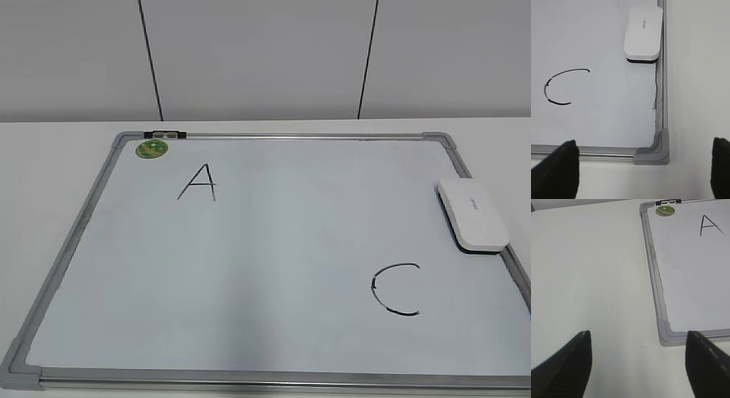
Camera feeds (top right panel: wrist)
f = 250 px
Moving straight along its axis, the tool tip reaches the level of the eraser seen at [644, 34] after 0.360 m.
